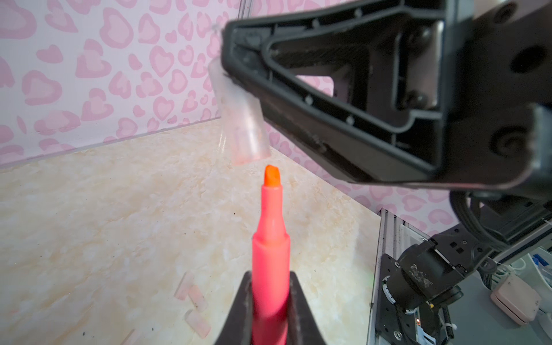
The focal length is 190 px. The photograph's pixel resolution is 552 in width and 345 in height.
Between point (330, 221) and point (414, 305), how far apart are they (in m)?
0.233

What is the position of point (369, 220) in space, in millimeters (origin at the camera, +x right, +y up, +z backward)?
(315, -140, -605)

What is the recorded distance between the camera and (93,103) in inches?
18.57

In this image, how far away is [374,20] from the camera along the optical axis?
2.65 inches

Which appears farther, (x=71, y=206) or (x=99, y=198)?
(x=99, y=198)

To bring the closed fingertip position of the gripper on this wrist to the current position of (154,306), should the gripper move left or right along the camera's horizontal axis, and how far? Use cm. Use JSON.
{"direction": "left", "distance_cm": 16.7}

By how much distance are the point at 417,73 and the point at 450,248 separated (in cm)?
38.5

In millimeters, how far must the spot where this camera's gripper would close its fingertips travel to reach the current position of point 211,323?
269

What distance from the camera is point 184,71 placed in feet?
2.067

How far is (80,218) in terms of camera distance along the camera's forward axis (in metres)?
0.347

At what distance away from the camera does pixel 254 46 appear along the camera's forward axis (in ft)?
0.211

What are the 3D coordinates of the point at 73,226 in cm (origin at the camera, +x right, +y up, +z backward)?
(-33.6, -8.8, -33.3)

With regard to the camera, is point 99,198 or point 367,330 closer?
point 367,330

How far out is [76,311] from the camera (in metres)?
0.256

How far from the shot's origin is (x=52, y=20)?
14.24 inches

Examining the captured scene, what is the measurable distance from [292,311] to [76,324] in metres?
0.343

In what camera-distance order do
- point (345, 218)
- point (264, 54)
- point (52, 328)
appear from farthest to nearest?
1. point (345, 218)
2. point (52, 328)
3. point (264, 54)

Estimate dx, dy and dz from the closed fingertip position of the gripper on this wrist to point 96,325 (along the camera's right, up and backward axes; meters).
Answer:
(-0.224, -0.136, -0.158)

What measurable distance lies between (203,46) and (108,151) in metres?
0.417

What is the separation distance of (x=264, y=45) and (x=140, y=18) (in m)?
0.594

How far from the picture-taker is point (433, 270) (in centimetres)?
32.7

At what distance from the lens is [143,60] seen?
517 millimetres

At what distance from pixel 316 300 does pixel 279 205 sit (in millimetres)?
375

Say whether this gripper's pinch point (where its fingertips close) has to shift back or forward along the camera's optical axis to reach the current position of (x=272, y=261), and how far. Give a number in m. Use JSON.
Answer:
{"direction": "back", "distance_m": 0.026}

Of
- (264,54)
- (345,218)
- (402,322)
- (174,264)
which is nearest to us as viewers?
(264,54)

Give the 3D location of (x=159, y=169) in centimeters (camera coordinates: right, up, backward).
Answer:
(-27.8, 0.6, -49.3)

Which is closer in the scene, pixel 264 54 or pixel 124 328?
pixel 264 54
